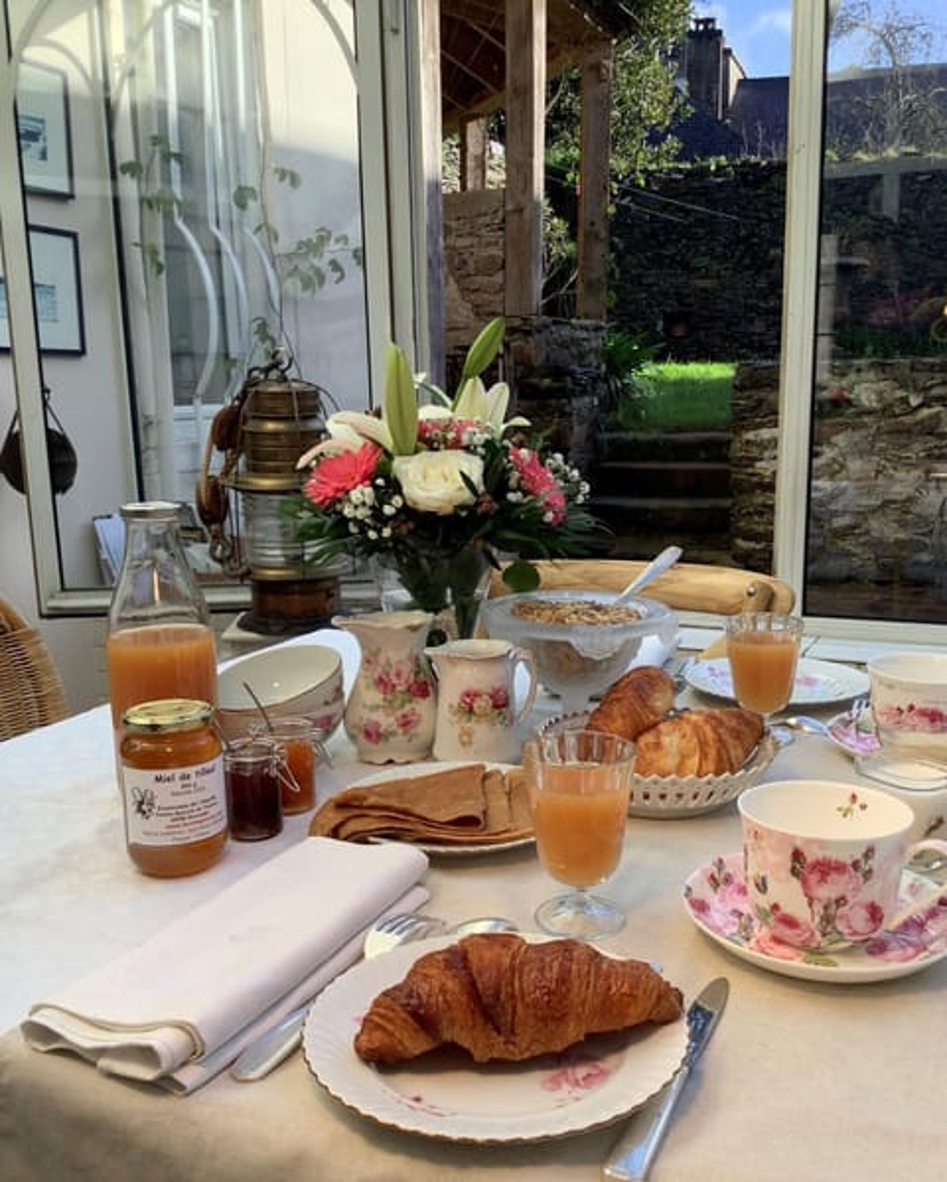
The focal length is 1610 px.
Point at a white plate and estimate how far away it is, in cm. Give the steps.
Position in the image: (472, 1084)
Endpoints: (302, 1044), (654, 1092)
Apparent span = sqrt((654 - 302)^2 + (1092 - 1044)^2) = 355 px
Real span ≈ 18.4 cm
Depth = focal length * real span / apparent span = 1610 * 18.4 / 355 = 83.4 cm
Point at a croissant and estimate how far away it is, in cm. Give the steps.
Position in the image: (513, 1001)
Endpoints: (364, 1021), (671, 985)
Apparent span = sqrt((671 - 364)^2 + (1021 - 985)^2) = 309 px
Real span ≈ 16.4 cm
Depth = focal length * real span / apparent span = 1610 * 16.4 / 309 = 85.4 cm
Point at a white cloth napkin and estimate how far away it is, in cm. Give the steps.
Position in the image: (231, 963)
Endpoints: (34, 1046), (421, 853)
Apparent span = sqrt((421 - 34)^2 + (1046 - 853)^2) = 432 px
Real span ≈ 24.9 cm
Depth = focal length * real span / apparent span = 1610 * 24.9 / 432 = 92.8 cm
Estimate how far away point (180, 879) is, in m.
1.104
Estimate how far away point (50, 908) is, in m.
1.060
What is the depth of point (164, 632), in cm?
126.1
